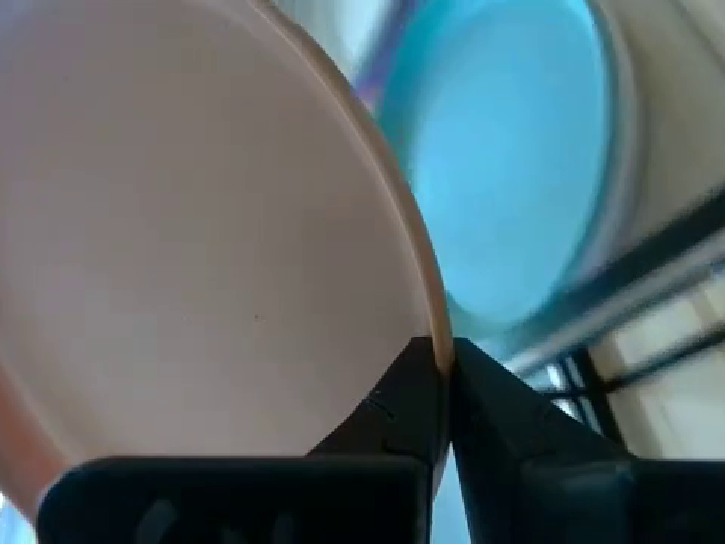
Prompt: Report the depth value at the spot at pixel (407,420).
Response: 67 mm, roughly.

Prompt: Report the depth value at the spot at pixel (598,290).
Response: 150 mm, roughly.

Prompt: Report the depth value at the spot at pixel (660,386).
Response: 307 mm, roughly.

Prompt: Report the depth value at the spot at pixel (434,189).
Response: 290 mm, roughly.

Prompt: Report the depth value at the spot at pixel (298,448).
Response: 140 mm, roughly.

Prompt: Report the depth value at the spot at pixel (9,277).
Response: 174 mm, roughly.

